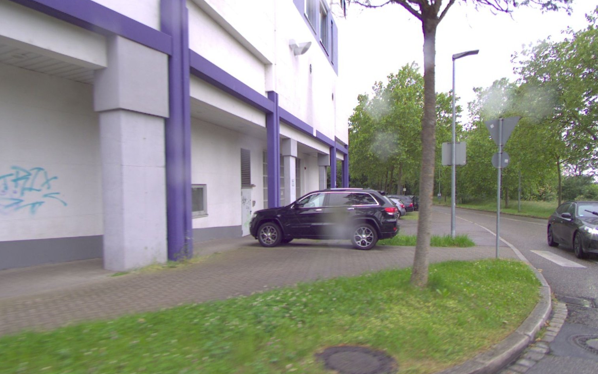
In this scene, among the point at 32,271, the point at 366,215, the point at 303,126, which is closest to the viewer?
the point at 32,271

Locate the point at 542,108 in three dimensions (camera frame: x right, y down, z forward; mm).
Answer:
(17129, -5304, 28503)

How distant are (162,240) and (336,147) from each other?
21904mm

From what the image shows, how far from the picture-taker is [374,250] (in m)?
10.7

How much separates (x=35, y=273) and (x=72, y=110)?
3.62 metres

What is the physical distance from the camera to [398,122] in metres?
37.1

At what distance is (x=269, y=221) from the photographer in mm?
12154

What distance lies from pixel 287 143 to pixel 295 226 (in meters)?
7.62

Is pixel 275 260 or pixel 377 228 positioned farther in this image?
pixel 377 228

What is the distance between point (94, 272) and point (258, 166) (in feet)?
42.0

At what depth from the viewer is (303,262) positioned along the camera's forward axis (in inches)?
338

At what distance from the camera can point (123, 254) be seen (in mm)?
7449

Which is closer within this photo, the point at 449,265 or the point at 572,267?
the point at 449,265

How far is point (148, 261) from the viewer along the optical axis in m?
7.91

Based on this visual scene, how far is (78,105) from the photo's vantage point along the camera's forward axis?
888cm

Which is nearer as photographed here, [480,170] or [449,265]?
[449,265]

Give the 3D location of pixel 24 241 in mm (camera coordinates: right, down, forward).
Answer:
(-5541, 1057, 7739)

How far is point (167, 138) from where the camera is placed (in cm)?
860

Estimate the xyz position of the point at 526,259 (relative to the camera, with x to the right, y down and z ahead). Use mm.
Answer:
(5277, 1629, 9272)

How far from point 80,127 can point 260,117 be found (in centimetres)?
698

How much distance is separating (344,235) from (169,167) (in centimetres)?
545

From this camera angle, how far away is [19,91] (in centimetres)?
775

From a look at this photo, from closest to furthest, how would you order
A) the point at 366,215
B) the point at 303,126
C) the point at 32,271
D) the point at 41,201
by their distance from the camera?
the point at 32,271
the point at 41,201
the point at 366,215
the point at 303,126
